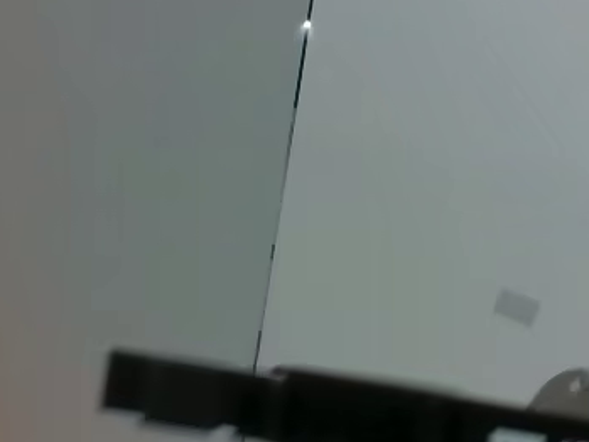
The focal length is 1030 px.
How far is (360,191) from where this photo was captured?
2.670ft

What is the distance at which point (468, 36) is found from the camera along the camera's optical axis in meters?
0.799

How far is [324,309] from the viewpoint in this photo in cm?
81.4

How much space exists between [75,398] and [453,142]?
0.357 m

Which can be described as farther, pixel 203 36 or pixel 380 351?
pixel 380 351

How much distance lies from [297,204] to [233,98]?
0.128 m

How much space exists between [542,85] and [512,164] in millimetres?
63

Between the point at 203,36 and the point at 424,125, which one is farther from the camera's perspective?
the point at 424,125

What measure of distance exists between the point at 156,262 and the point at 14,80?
0.185 metres

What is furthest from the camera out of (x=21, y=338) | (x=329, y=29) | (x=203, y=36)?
(x=329, y=29)

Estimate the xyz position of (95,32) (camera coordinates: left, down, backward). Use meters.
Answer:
(0.112, -0.106, -0.576)

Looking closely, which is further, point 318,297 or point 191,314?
point 318,297

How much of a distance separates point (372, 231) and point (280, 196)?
0.081 metres

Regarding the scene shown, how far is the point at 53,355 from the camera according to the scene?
0.575 m

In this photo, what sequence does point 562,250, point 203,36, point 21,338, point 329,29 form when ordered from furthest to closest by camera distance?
point 329,29 > point 562,250 > point 203,36 > point 21,338

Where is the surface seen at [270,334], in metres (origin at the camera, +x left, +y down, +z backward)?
(0.019, 0.092, -0.825)

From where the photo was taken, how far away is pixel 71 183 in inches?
22.51

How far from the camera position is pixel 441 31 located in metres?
0.807

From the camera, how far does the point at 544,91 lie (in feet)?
2.549

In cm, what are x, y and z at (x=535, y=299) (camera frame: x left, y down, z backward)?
(-17.6, 5.7, -76.2)

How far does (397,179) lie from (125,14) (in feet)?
0.937

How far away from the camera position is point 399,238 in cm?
80.0

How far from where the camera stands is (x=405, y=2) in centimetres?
81.9
